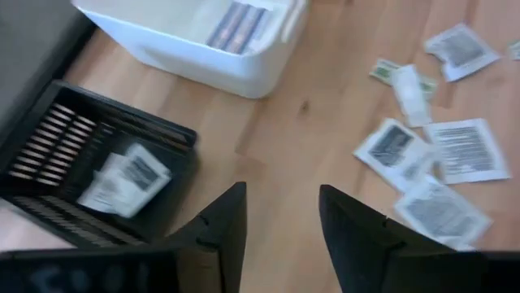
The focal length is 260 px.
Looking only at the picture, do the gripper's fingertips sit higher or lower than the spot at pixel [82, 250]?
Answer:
The gripper's fingertips are higher in the picture.
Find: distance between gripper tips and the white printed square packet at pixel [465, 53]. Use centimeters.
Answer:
26.3 centimeters away.
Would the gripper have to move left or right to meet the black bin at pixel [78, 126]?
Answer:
left
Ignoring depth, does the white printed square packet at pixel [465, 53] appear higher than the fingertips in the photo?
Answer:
Yes.
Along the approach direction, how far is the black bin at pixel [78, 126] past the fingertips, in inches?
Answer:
6.2 inches more.
